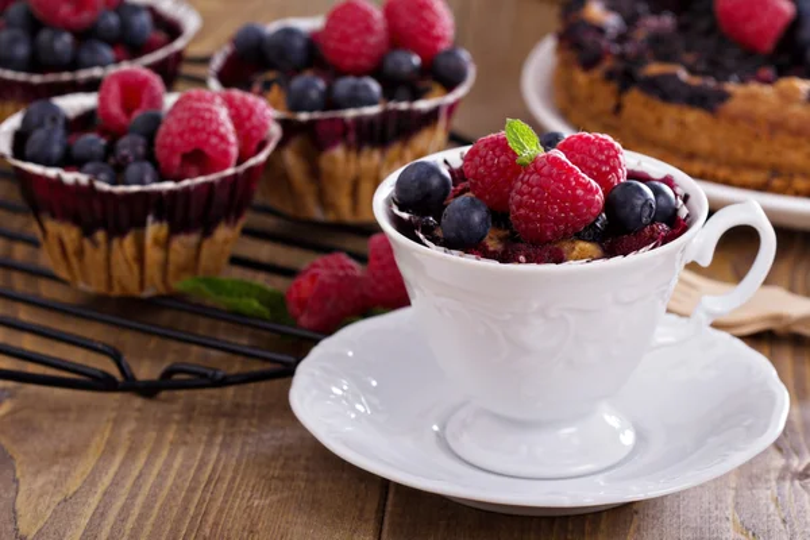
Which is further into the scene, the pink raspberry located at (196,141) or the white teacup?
the pink raspberry
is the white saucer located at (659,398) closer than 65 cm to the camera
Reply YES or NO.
YES
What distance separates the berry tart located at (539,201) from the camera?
approximately 42.1 cm
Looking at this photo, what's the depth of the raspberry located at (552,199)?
approximately 42.0 cm
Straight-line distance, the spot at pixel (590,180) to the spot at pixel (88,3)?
approximately 29.3 cm
